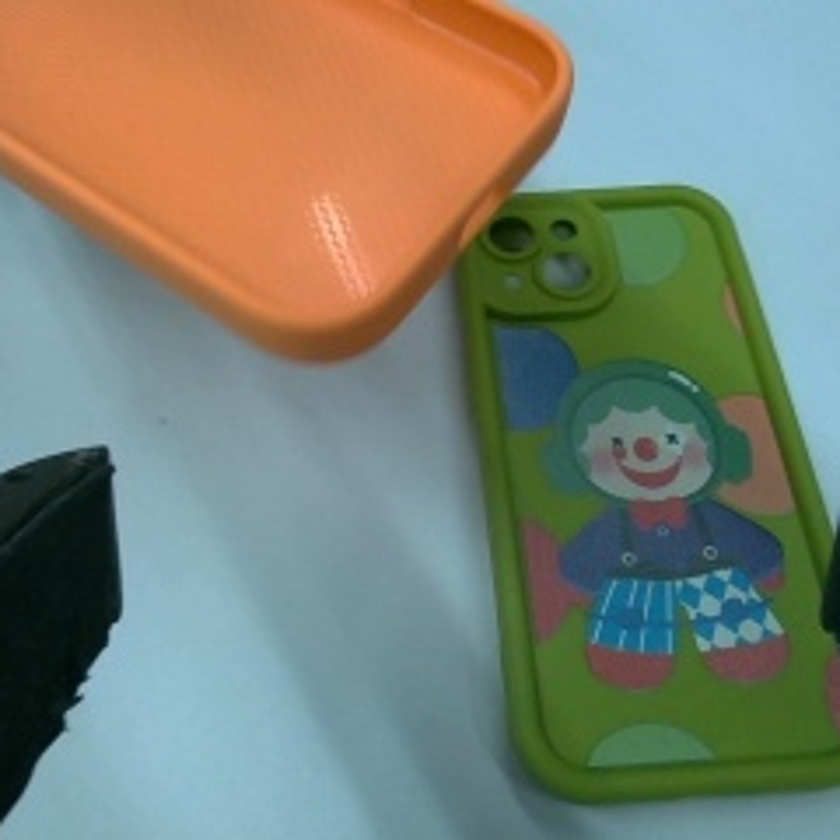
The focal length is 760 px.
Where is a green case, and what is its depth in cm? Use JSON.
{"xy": [687, 691], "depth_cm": 15.4}
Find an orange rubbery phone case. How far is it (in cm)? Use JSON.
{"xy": [285, 145], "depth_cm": 13.3}
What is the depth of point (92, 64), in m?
0.14
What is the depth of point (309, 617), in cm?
17.4
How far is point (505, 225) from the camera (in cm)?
20.6
